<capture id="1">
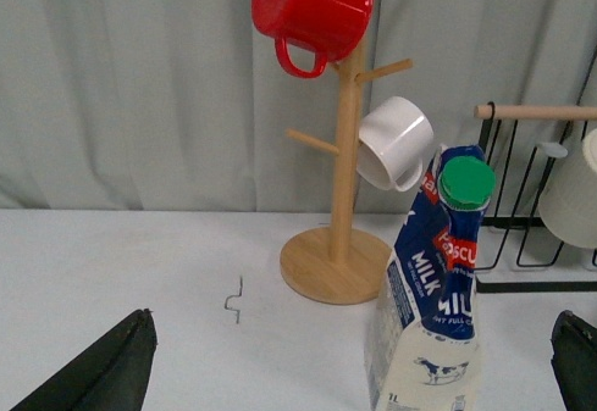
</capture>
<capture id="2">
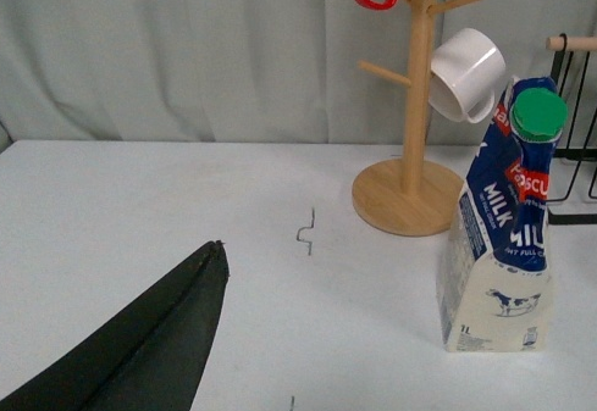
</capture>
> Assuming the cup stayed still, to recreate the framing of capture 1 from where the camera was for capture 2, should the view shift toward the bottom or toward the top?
toward the top
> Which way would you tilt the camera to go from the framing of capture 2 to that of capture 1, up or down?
up
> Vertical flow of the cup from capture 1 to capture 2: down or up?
up
